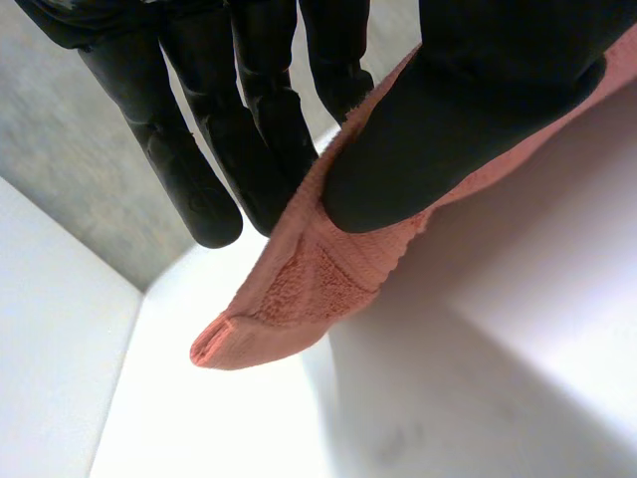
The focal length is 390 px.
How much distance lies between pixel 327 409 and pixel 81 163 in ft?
1.936

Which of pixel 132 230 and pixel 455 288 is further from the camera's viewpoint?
pixel 132 230

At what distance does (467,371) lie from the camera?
0.188 metres

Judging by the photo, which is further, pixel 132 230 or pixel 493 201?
pixel 132 230

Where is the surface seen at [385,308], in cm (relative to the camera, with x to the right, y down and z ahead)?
(4.3, 4.3, 25.4)

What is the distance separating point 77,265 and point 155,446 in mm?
382

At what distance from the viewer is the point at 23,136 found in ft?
1.908

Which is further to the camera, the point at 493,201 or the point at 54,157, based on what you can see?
the point at 54,157

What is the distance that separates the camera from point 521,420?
0.158 m

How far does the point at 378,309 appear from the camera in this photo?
0.257 meters

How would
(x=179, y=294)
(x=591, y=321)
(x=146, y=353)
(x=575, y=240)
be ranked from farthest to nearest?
(x=179, y=294)
(x=146, y=353)
(x=575, y=240)
(x=591, y=321)

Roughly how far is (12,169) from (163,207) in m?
0.222

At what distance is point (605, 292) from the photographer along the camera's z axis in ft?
0.577

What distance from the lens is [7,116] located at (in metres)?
0.568

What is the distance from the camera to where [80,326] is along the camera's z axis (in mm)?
491

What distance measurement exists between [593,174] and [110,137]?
0.637 meters

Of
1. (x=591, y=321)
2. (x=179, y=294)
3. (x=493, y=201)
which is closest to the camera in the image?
(x=591, y=321)

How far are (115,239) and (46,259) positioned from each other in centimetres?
13.6

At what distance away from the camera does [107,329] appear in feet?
1.733

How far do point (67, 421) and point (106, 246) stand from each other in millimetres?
354

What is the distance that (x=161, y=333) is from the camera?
0.483 m

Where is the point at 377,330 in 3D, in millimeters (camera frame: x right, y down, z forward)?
(36, 55, 244)

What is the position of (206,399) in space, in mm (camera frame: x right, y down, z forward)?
(-90, 126, 311)
